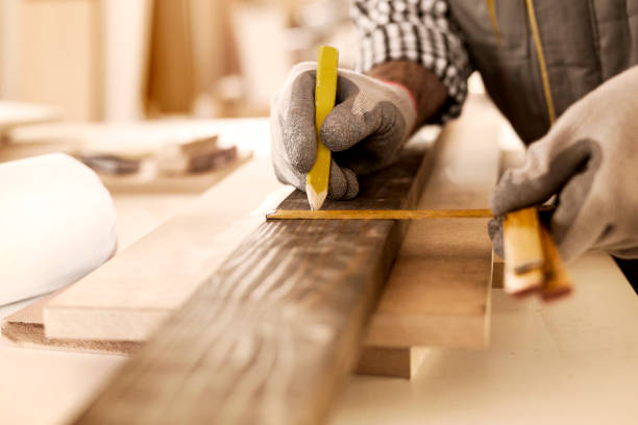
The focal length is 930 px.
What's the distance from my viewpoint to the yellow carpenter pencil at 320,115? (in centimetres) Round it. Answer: 77 centimetres.
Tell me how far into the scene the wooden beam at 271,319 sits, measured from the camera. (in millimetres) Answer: That's 584 millimetres.
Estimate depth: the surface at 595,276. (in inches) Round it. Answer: Roughly 31 inches from the viewpoint.
